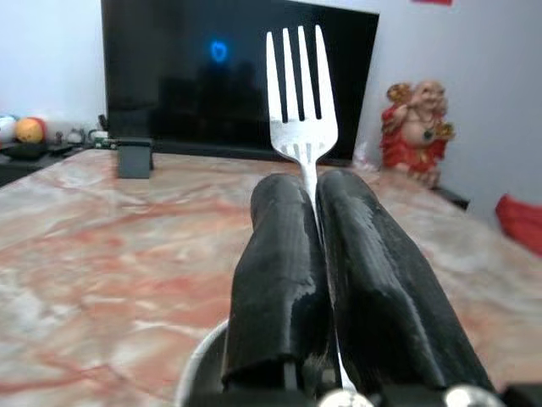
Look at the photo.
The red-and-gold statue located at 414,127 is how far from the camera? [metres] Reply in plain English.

Looks like 1.448 metres.

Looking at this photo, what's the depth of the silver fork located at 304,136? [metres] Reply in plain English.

Roughly 0.117 metres from the viewpoint.

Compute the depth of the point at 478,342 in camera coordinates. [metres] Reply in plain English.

I'd estimate 0.333 metres.

